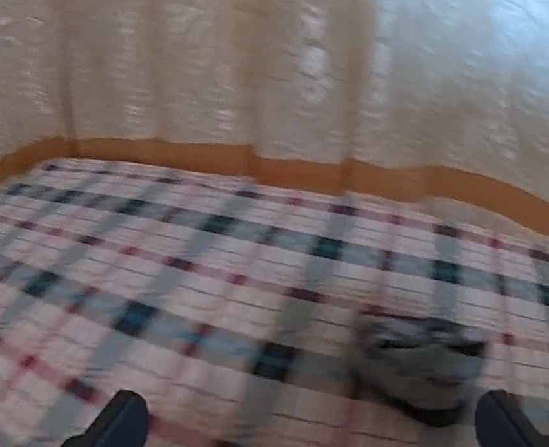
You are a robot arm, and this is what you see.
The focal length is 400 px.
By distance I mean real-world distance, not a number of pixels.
<question>What's the as-the-crow-flies distance from the spot at pixel (x=194, y=391) to the spot at pixel (x=541, y=372)?</question>
<answer>Estimated: 18.7 cm.</answer>
<question>how far the spot at pixel (x=53, y=237) from the spot at pixel (x=169, y=411)</question>
<answer>I'd say 19.2 cm.</answer>
<question>Report the depth value at the spot at pixel (x=315, y=428).</question>
<answer>The spot at pixel (x=315, y=428) sits about 15.0 cm away.</answer>
<question>Give me the depth of the spot at pixel (x=194, y=391).</question>
<answer>It's 16.6 cm away.</answer>
